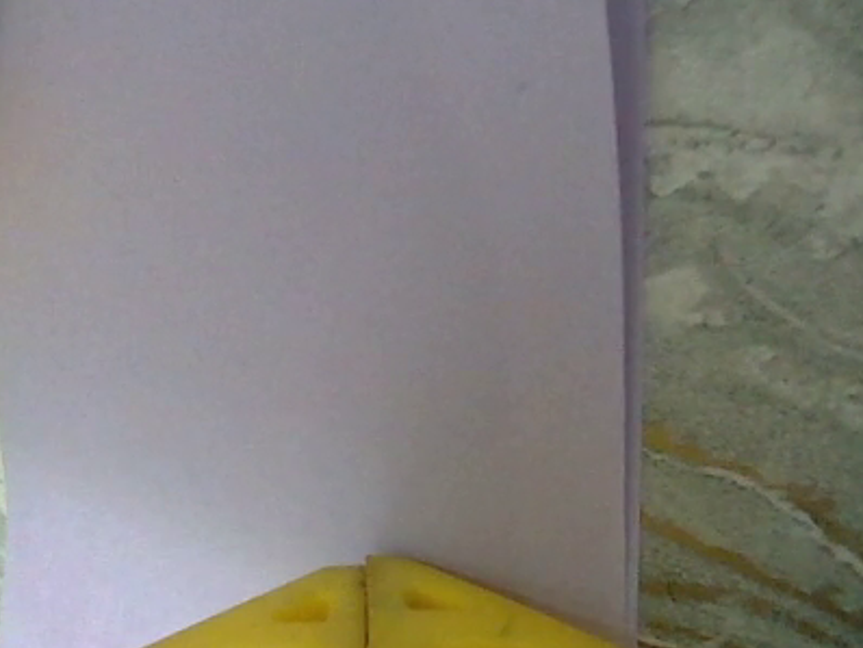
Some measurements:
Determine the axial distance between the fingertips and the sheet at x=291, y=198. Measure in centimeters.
1.5 centimeters
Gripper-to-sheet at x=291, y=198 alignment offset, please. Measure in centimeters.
0.8 centimeters to the left / 4.2 centimeters up
